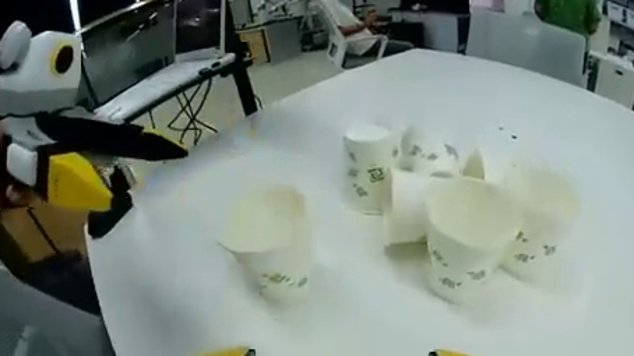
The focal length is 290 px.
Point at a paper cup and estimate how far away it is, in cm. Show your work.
Pixel: (268, 235)
Edge pixels: (222, 245), (312, 245)
Apparent size = 312 − 222 = 90 px
Physical size ≈ 6.6 cm
Distance from the camera = focal length × physical size ÷ apparent size = 290 × 6.6 ÷ 90 = 21.3 cm
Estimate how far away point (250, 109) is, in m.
0.66
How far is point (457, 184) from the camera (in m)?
0.21
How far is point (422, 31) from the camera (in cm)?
325.3
